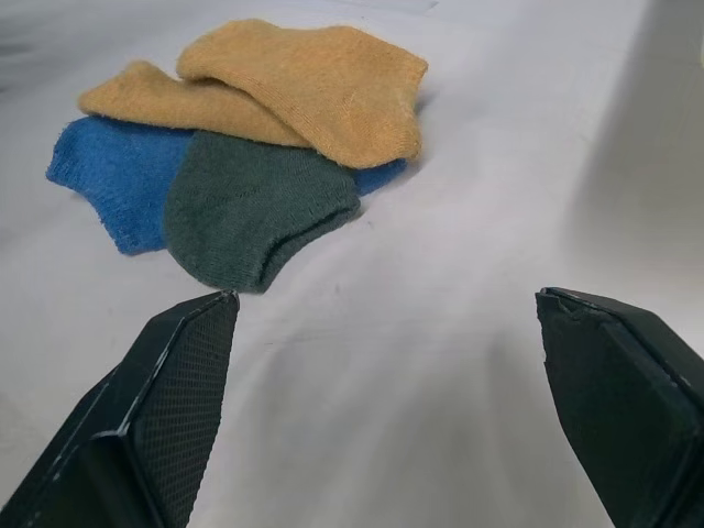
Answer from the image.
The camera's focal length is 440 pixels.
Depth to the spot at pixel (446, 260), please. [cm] 17.5 cm
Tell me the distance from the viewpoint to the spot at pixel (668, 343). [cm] 6.6 cm
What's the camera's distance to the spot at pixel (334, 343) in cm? 15.6 cm
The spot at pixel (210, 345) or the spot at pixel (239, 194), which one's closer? the spot at pixel (210, 345)
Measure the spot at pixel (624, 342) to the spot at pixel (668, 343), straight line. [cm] 0.6 cm
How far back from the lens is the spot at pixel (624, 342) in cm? 6.9 cm
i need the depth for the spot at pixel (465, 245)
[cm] 17.8 cm
